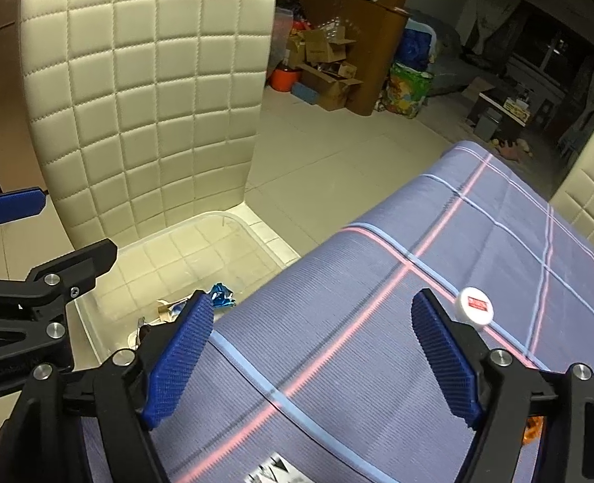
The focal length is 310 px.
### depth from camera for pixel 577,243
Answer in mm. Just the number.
378

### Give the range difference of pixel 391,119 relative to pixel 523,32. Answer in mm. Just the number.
-1134

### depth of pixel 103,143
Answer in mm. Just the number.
359

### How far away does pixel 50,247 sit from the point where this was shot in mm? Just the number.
952

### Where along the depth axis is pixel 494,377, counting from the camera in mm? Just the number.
69

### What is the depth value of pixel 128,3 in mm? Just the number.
258

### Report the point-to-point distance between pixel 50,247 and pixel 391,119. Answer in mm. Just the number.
2408

